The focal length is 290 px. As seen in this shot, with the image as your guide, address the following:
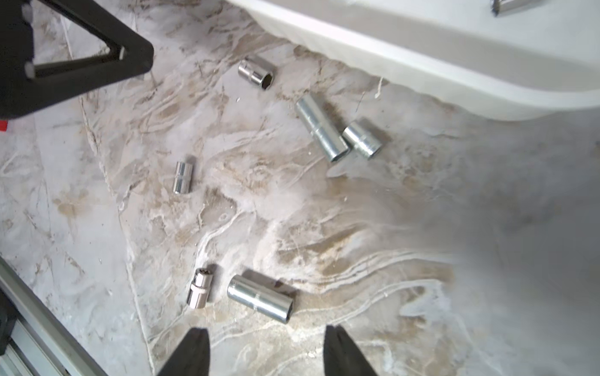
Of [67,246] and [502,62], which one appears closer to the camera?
[502,62]

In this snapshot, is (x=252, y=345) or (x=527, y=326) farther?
(x=252, y=345)

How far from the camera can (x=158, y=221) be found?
25.2 centimetres

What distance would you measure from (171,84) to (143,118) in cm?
4.3

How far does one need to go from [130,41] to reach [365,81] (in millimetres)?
151

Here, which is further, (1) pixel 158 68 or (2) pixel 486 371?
(1) pixel 158 68

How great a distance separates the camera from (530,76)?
17.9 cm

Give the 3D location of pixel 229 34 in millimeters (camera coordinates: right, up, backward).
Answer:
(-62, 125, -242)

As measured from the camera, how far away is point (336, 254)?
207 millimetres

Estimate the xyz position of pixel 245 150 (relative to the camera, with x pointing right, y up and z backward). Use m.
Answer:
(-0.046, 0.029, -0.231)

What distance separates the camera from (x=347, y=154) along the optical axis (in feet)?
0.679

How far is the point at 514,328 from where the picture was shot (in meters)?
0.178

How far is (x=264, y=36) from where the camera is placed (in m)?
0.232

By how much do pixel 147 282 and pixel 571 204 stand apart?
303mm

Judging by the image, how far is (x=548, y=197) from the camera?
17.7 centimetres

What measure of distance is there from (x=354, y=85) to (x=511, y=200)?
11.5 centimetres

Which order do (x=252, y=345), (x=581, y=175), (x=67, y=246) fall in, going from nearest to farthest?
(x=581, y=175) → (x=252, y=345) → (x=67, y=246)

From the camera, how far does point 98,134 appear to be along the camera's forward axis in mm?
281

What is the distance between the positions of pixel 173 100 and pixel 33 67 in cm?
14.8

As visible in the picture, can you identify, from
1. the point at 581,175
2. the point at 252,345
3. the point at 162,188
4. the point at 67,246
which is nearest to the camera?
the point at 581,175

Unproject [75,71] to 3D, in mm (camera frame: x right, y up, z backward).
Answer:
(-112, 54, -130)

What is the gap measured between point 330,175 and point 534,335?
0.138 metres

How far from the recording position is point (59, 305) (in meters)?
0.282
